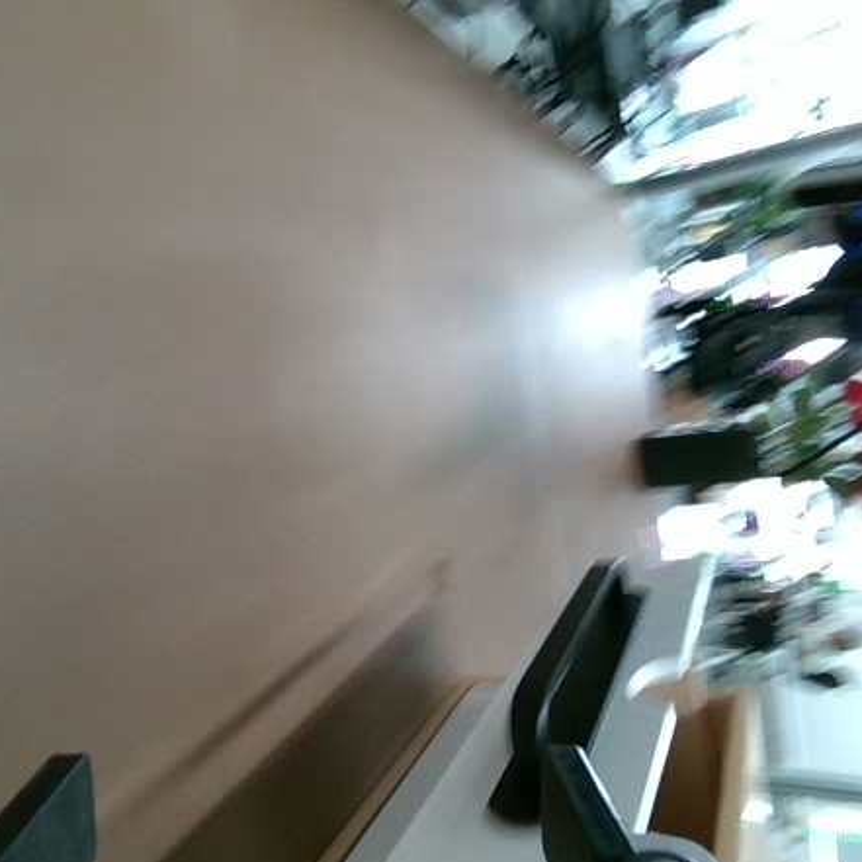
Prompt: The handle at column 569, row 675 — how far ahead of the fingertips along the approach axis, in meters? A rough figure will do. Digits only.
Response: 0.23

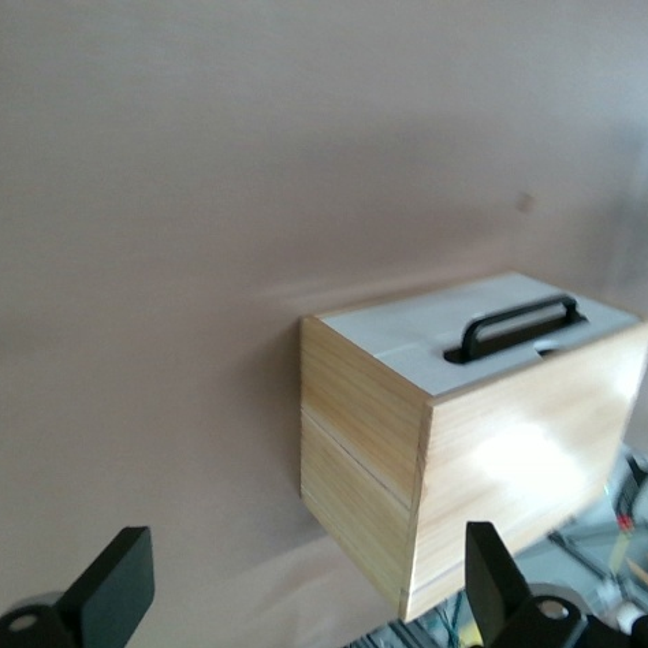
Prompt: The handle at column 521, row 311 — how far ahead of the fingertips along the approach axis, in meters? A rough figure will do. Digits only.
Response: 0.37

